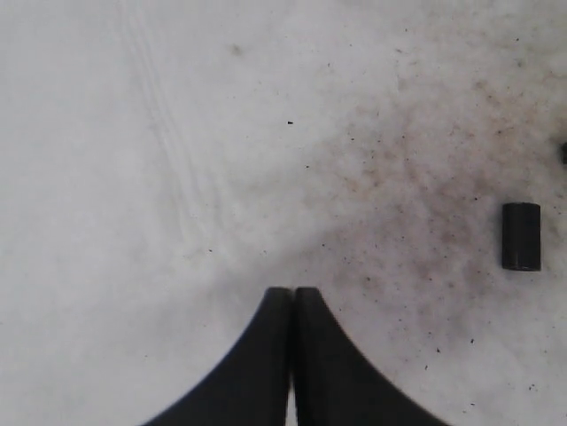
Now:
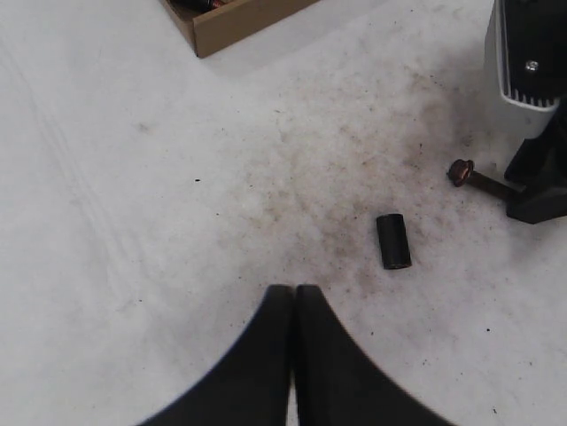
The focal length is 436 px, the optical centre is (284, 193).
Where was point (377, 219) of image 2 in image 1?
[505, 206]
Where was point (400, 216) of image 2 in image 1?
[537, 207]
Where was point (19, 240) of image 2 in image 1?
[88, 159]
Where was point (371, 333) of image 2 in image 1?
[471, 340]
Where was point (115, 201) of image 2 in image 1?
[195, 132]
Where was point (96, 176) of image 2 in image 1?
[177, 100]
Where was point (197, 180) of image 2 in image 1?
[289, 123]
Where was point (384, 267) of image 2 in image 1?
[503, 266]
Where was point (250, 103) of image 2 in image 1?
[366, 37]
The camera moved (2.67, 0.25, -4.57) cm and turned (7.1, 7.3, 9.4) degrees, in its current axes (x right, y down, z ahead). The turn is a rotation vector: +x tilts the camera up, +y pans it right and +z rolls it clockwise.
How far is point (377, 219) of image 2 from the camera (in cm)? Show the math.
Same point in image 1: (505, 206)
Lens distortion: small
Corrected for the turn = (505, 206) rotated by (-7.1, -7.3, -9.4) degrees = (444, 228)
Disparity in x = 444 - 377 = 67 px
Pixels from centre = 444 - 284 = 160 px
Depth = (focal length * move right - pixels from centre * move ahead) / disparity = (436 * 2.67 - 160 * (-4.57)) / 67 = (1164.12 - (-731.2)) / 67 = 1895.32 / 67 = 28.3 cm
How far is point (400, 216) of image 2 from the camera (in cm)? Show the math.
Same point in image 1: (537, 207)
Lens distortion: small
Corrected for the turn = (537, 207) rotated by (-7.1, -7.3, -9.4) degrees = (472, 224)
Disparity in x = 472 - 400 = 72 px
Pixels from centre = 472 - 284 = 188 px
Depth = (focal length * move right - pixels from centre * move ahead) / disparity = (436 * 2.67 - 188 * (-4.57)) / 72 = (1164.12 - (-859.16)) / 72 = 2023.28 / 72 = 28.1 cm
